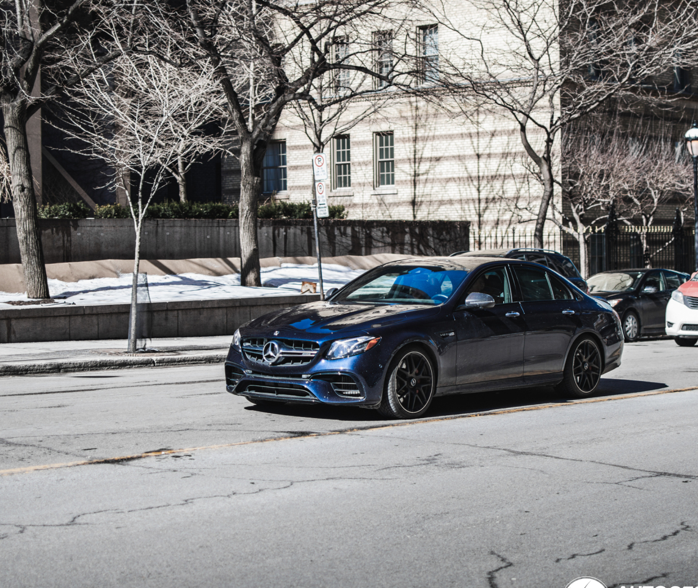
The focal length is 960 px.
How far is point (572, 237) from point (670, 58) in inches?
513

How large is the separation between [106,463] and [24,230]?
1243 cm

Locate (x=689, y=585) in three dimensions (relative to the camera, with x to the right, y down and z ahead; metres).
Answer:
(1.62, 1.39, 4.54)

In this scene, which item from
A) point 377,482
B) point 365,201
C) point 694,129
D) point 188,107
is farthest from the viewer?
point 365,201

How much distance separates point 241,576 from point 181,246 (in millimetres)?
20358

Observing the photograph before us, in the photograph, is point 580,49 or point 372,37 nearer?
point 580,49

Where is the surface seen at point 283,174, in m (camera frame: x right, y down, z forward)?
(-2.85, -5.18, 41.56)

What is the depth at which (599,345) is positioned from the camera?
11.0 m

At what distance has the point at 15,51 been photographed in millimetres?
18988

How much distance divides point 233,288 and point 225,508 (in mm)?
15863

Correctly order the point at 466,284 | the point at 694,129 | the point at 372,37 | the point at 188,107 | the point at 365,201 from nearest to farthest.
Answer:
1. the point at 466,284
2. the point at 188,107
3. the point at 694,129
4. the point at 372,37
5. the point at 365,201

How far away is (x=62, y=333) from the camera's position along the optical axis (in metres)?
17.1

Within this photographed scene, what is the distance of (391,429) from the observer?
852 cm

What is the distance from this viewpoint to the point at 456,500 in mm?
6004

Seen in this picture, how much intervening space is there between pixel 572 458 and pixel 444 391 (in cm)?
214

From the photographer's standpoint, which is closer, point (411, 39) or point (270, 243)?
point (411, 39)

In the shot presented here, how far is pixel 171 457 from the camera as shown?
285 inches

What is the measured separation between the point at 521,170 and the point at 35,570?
33732 millimetres

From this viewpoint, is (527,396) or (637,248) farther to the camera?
(637,248)

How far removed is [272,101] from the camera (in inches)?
845

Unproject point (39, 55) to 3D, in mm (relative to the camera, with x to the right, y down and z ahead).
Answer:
(-6024, -4655, 18792)

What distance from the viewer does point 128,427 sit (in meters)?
8.63

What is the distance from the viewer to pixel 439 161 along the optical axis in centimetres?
3835
